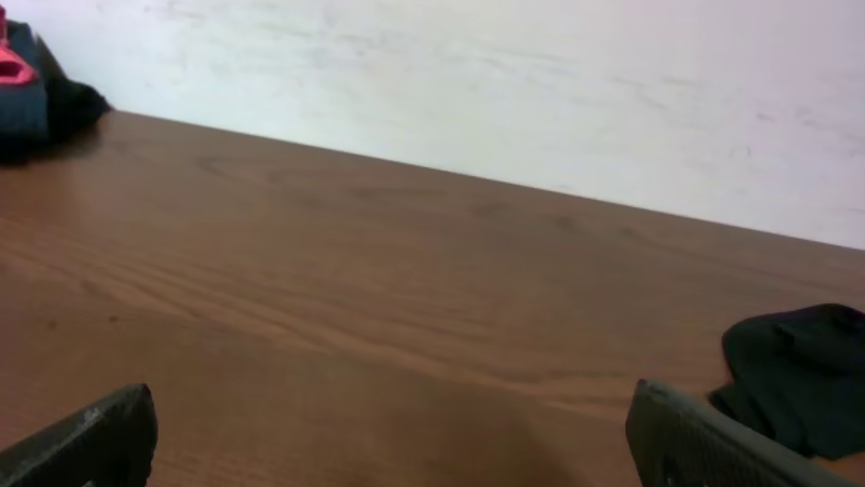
My fingers vs the small dark cloth at pixel x=794, y=351: how far apart, left to right? Right by 12.0 in.
If the hand keeps moving straight where it points, how far until the fingertips are level with the small dark cloth at pixel x=794, y=351? 8.7 in.
